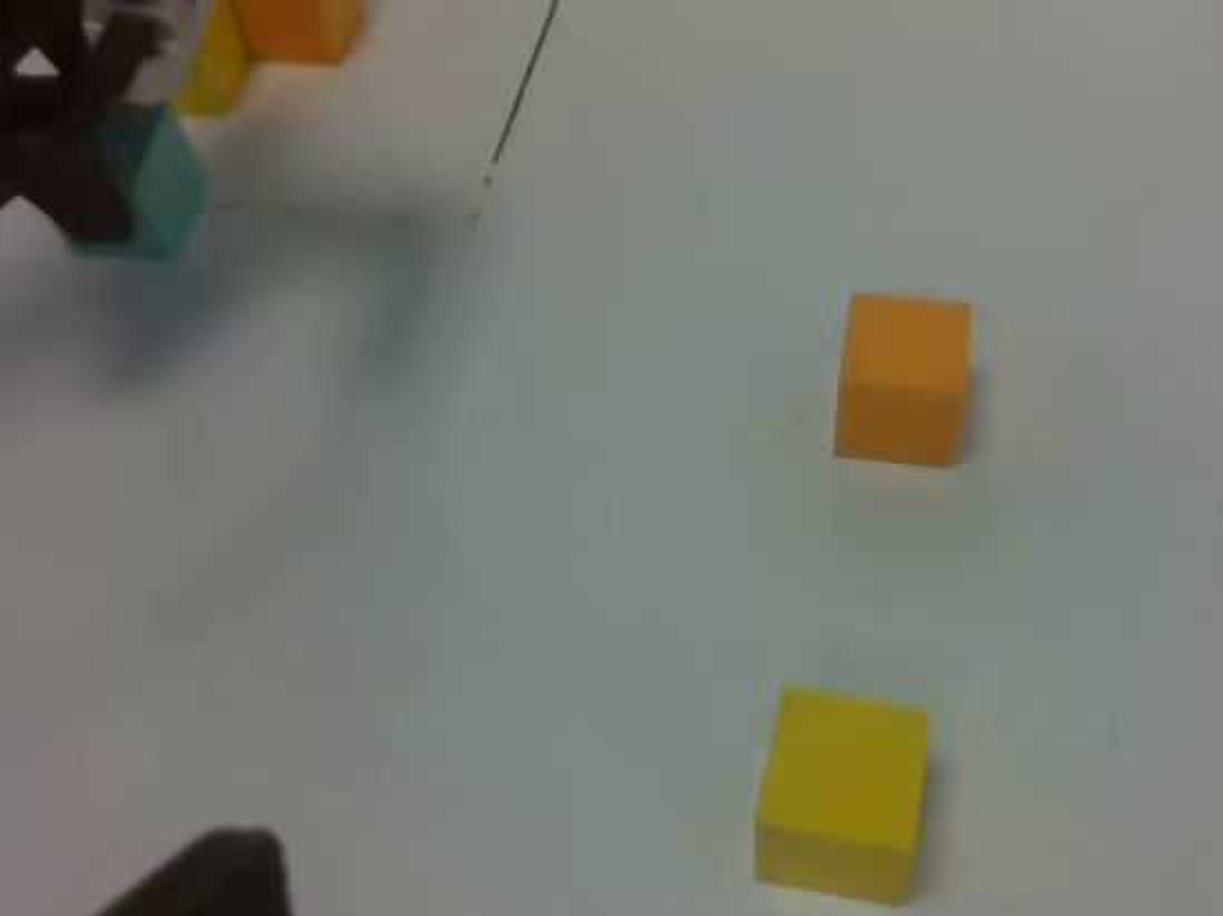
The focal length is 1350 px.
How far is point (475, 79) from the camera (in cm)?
61.3
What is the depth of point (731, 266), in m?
0.537
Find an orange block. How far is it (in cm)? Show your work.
Position in the image: (907, 344)
Endpoints: (896, 463), (912, 298)
Apparent span = √((912 - 896)² + (463 - 298)²) = 166 px
True span ≈ 5.5 cm
Distance = focal length · true span / apparent span = 1350 · 5.5 / 166 = 44.7 cm
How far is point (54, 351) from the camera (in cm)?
50.3
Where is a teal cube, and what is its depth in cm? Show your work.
Position in the image: (145, 150)
Endpoints: (128, 257), (165, 108)
Apparent span = √((165 - 128)² + (257 - 108)²) = 154 px
True span ≈ 5.0 cm
Distance = focal length · true span / apparent span = 1350 · 5.0 / 154 = 43.8 cm
